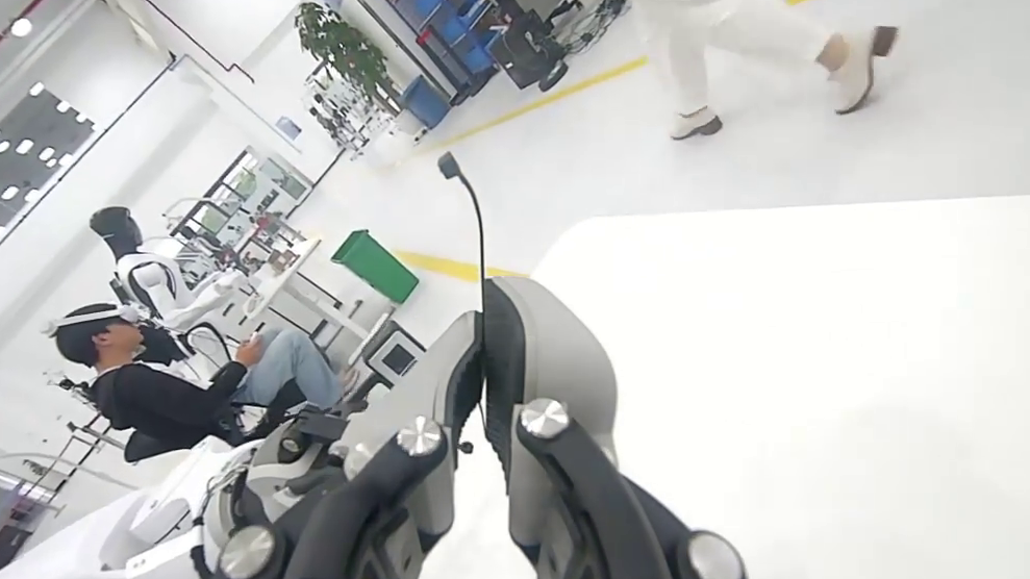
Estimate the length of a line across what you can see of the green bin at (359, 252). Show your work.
True size ≈ 47.4 cm
Opposite edges: (345, 241), (407, 295)
Size in the image = √((407 − 345)² + (295 − 241)²) = 82 px
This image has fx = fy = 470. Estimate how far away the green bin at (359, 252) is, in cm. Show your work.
Depth = focal length × true size ÷ size in the image = 470 × 47.4 ÷ 82 = 271.7 cm
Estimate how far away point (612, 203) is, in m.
1.94
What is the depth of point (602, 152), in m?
2.27
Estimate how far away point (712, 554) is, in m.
0.07
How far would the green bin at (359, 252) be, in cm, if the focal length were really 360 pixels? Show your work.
Depth = focal length × true size ÷ size in the image = 360 × 47.4 ÷ 82 = 208.1 cm
